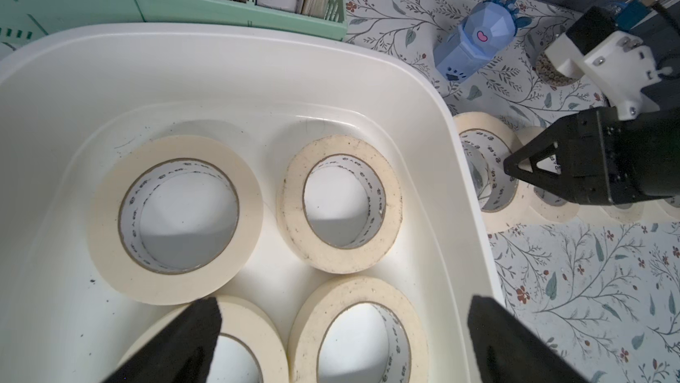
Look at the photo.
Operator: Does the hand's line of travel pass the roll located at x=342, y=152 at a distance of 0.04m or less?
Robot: Yes
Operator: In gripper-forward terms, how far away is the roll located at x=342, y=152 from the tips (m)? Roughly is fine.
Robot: 0.17m
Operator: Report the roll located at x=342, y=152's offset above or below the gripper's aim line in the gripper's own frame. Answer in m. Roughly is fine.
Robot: Down 0.03m
